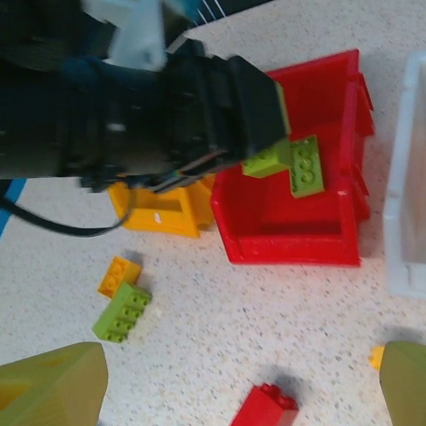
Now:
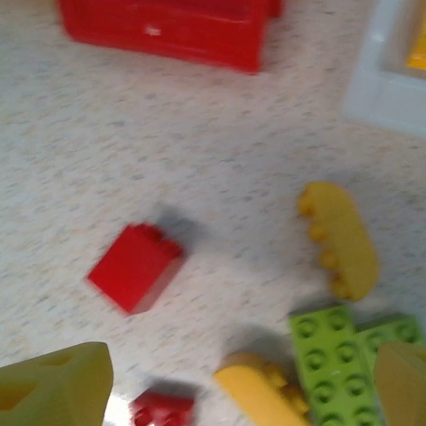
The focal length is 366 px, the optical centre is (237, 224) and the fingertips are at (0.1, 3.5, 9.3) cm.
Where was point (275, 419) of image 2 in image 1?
out of view
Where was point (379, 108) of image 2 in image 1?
[414, 285]
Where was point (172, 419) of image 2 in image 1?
out of view
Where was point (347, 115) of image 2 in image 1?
[393, 293]
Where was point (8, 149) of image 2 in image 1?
[179, 334]
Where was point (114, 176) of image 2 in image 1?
[243, 348]
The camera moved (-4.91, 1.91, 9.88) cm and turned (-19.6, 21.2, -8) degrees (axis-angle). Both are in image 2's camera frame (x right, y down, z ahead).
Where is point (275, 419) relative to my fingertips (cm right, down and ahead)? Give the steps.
Match in image 1: out of view, so can't triangulate
Estimated depth ≈ 17.1 cm
Right of the camera = (x − centre x) × depth / focal length = (275 − 237) × 17.1 / 366 = 1.8 cm
Down from the camera = (y − centre y) × depth / focal length = (419 − 224) × 17.1 / 366 = 9.1 cm
Offset = (right, down, depth) − fingertips = (1.8, 9.1, 17.1) − (0.1, 3.5, 9.3) = (1.7, 5.6, 7.8) cm
Would the fingertips close on that exact spot? no
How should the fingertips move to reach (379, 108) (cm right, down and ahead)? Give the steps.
Match in image 1: (414, 285)
Lens distortion: small
Corrected for the turn = (414, 285) rotated by (19.6, -21.2, 8) degrees = (265, 171)
Disparity in x = 265 − 379 = -114 px
Pixels from centre = 265 − 237 = 28 px
Depth = (focal length × move right − pixels from centre × move ahead) / disparity = (366 × (-4.91) − 28 × 9.88) / (-114) = (-1797.06 − 276.64) / (-114) = -2073.7 / (-114) = 18.2 cm
Right of the camera = (x − centre x) × depth / focal length = (379 − 237) × 18.2 / 366 = 7.1 cm
Down from the camera = (y − centre y) × depth / focal length = (108 − 224) × 18.2 / 366 = -5.8 cm
Offset = (right, down, depth) − fingertips = (7.1, -5.8, 18.2) − (0.1, 3.5, 9.3) = (7.0, -9.3, 8.9) cm
Would the fingertips close on that exact spot? no
